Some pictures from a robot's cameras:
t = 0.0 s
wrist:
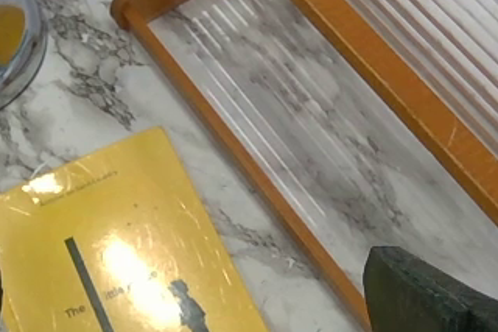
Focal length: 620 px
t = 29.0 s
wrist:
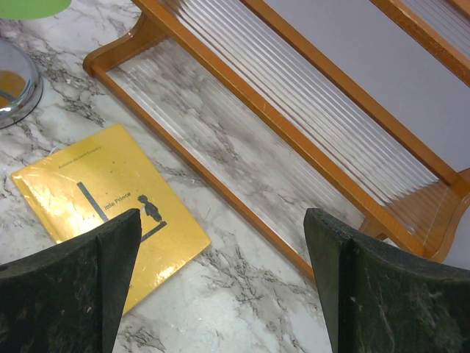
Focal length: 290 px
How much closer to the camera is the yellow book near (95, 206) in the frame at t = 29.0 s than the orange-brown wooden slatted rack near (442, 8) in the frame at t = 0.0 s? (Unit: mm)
138 mm.

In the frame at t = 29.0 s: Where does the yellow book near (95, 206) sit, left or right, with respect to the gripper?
Left.

